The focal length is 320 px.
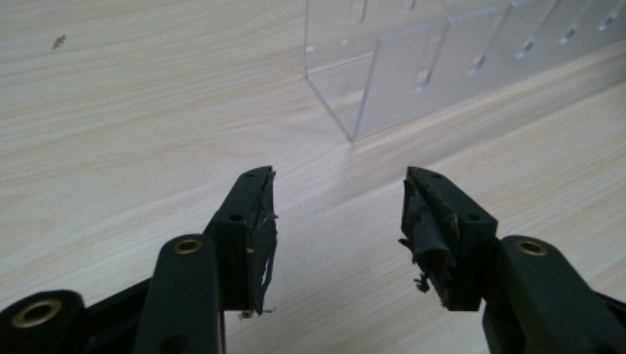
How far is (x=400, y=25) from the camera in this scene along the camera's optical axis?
0.719 feet

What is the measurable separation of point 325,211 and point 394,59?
0.260ft

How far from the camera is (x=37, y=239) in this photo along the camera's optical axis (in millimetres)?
148

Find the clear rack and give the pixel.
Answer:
(445,67)

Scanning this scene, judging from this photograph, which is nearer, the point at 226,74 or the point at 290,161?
the point at 290,161

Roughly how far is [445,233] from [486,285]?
0.015 metres

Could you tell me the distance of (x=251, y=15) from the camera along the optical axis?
0.829 ft

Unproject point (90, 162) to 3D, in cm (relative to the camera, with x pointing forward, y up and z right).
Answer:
(17.2, 0.8, -12.0)

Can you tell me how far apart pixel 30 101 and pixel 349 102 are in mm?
195

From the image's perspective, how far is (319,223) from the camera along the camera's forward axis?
0.161m

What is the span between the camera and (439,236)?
8.2 centimetres

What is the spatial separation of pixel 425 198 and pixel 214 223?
0.059 meters

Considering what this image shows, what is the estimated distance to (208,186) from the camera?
0.552 ft

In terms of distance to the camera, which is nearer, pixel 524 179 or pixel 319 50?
pixel 524 179

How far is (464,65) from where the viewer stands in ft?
0.571

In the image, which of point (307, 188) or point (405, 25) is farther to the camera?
point (405, 25)

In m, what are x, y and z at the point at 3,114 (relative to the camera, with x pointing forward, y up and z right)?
(0.186, 0.037, -0.181)

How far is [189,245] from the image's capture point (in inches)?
2.78
